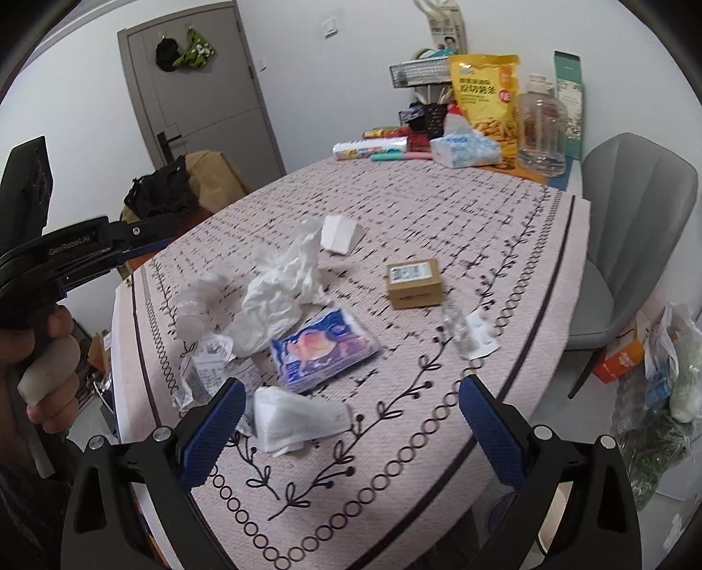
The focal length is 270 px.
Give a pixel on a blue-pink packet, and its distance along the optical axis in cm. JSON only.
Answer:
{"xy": [322, 349], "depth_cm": 18.8}

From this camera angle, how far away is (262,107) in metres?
1.510

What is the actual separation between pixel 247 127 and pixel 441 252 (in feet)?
6.246

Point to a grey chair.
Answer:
(631, 228)

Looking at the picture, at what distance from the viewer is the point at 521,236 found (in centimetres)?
27.4

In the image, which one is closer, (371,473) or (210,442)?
(210,442)

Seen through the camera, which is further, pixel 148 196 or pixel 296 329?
pixel 148 196

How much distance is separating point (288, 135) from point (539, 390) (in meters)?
1.959

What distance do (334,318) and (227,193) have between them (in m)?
0.726

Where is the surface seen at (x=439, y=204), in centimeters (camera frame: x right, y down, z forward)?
(13.0, -14.1, 36.2)

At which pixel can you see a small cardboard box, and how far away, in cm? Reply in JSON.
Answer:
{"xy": [414, 281], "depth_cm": 21.2}

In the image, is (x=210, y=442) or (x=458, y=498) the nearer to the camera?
(x=210, y=442)

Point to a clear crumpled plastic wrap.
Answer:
[197, 297]

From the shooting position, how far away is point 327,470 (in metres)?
0.144

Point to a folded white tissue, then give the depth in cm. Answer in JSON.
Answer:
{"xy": [298, 418], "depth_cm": 14.6}

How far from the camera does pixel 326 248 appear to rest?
30.5 centimetres

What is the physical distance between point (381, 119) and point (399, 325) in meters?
1.202

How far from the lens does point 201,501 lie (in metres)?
0.129

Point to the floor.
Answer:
[591,411]

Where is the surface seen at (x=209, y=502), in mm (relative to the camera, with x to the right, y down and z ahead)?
(-100, 141, 129)

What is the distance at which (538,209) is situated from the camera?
0.316 metres

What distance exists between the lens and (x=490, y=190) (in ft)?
1.248

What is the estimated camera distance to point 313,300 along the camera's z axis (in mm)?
249
